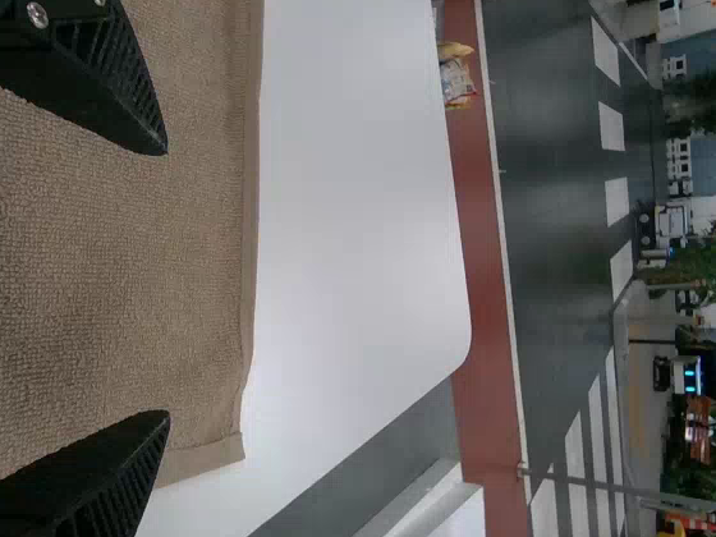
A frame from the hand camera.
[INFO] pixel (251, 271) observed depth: 28.9 cm
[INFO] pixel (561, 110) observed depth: 433.7 cm
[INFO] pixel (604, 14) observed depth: 603.2 cm
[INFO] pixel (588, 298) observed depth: 491.7 cm
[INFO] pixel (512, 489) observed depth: 296.0 cm
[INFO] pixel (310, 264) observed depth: 34.4 cm
